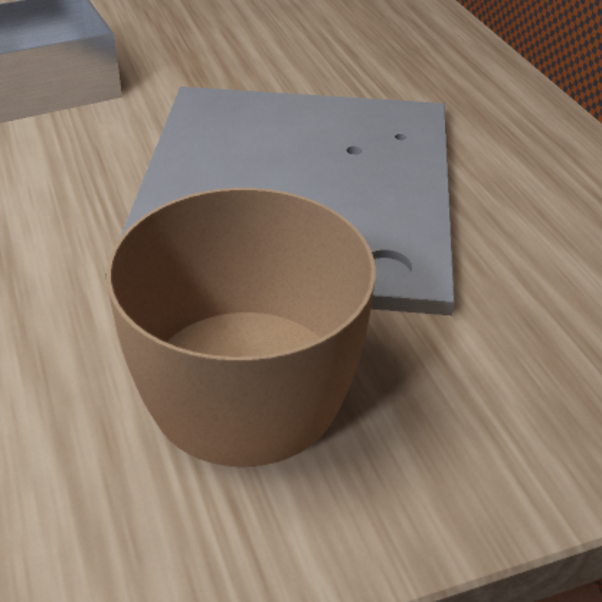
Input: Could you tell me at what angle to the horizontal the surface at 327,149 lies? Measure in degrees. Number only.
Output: 0
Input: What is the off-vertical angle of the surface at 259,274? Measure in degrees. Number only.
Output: 9
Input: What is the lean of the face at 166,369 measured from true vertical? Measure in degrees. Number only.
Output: 2
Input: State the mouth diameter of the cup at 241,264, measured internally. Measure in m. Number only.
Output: 0.09
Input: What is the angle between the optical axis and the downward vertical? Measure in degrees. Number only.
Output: 48
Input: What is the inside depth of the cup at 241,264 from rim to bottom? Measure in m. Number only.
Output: 0.06
